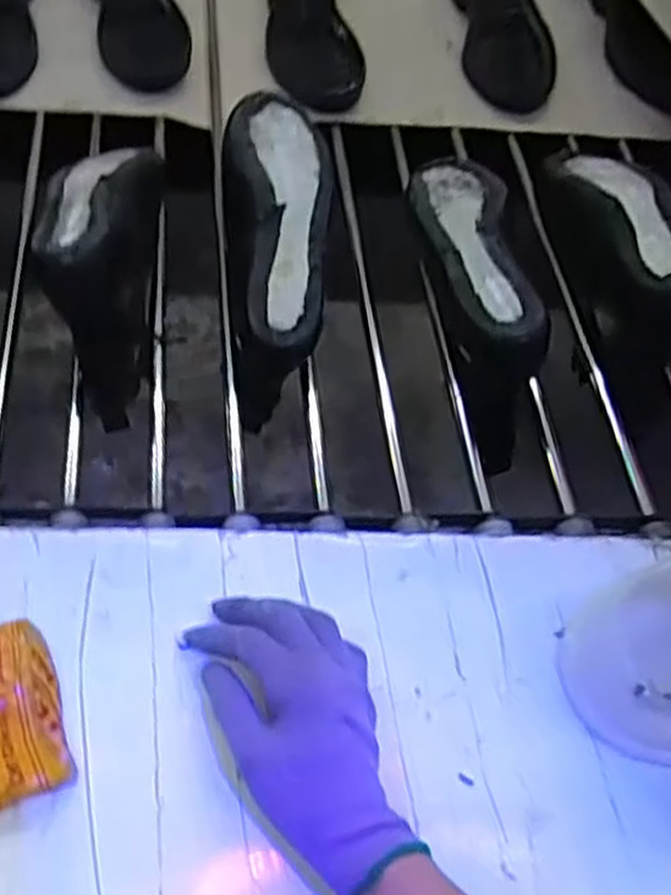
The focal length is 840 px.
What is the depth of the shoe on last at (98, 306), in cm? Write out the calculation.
Endpoints: (137, 148), (106, 433)
True span ≈ 21.8 cm
Span in the image = √((137 - 106)² + (433 - 148)²) = 287 px
Depth = focal length × true span / span in the image = 840 × 21.8 / 287 = 63.8 cm
